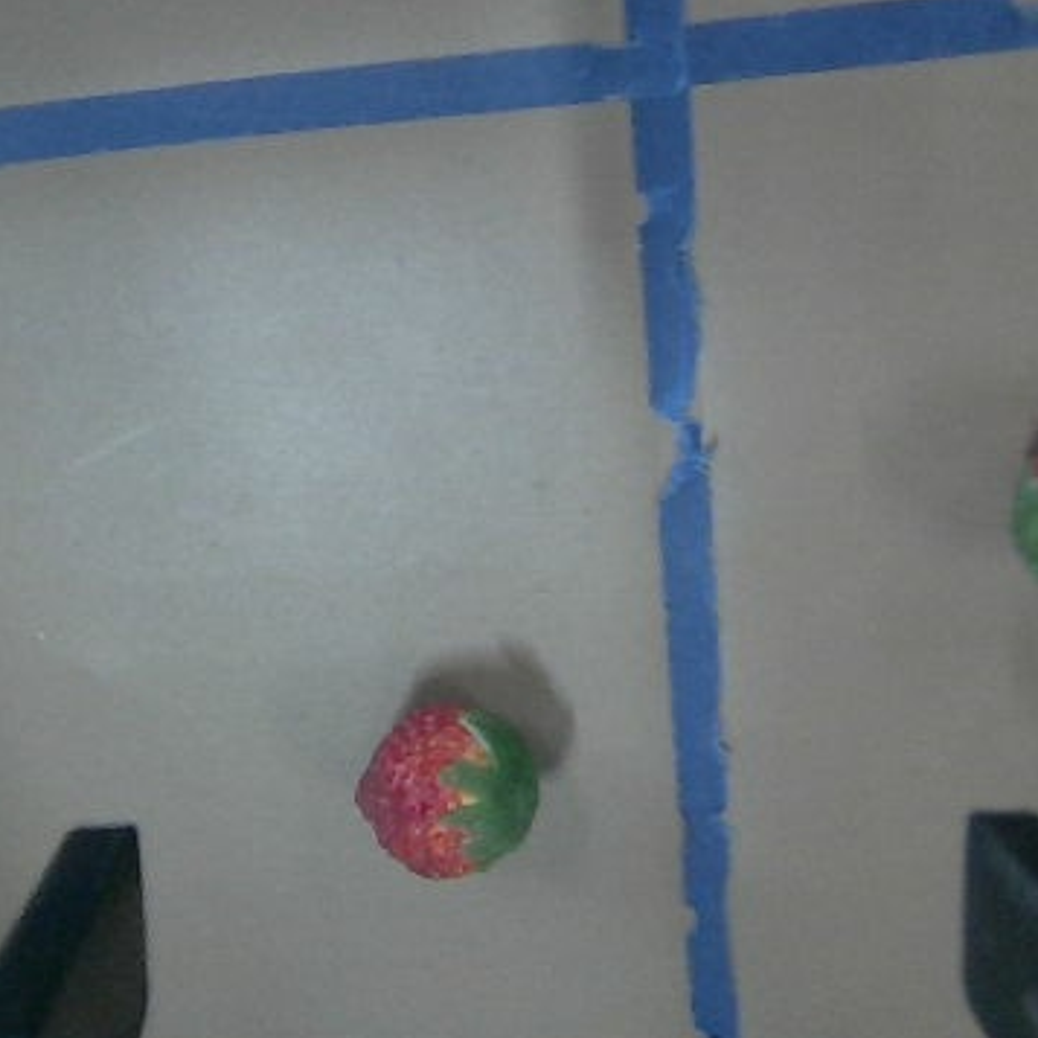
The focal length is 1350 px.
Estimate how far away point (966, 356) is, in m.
0.23
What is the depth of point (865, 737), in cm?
25.6
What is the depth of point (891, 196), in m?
0.22
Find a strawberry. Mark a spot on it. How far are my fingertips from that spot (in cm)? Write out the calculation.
Where the fingertips would meet: at (546, 850), depth ≈ 16.0 cm
Strawberry: at (449, 783), depth ≈ 24.4 cm
Forward = object depth - fingertip depth = 24.4 - 16.0 = 8.4 cm
Right of the fingertips ≈ -1.1 cm
Down from the fingertips ≈ 1.8 cm
Distance = √(forward² + right² + down²) = √(8.4² + (-1.1)² + 1.8²) = 8.7 cm
